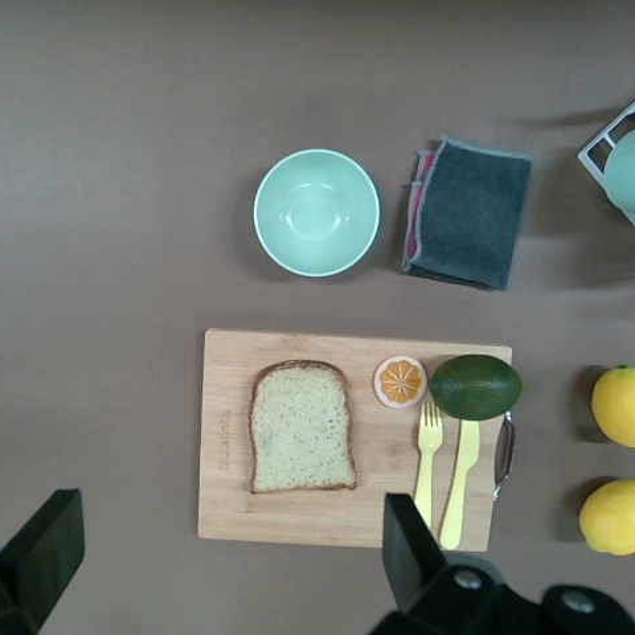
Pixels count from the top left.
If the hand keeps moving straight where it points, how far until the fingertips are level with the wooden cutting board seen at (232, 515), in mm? The fingertips would draw level with the wooden cutting board after a forward move of 388 mm.
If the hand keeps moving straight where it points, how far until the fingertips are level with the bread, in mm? The fingertips would draw level with the bread after a forward move of 382 mm.
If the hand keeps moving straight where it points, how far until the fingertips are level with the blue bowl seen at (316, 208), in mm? The fingertips would draw level with the blue bowl after a forward move of 381 mm.
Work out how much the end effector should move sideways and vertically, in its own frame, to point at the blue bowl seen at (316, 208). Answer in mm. To line the gripper up with the blue bowl seen at (316, 208) in its own frame, it should move 61 mm right and 131 mm up.
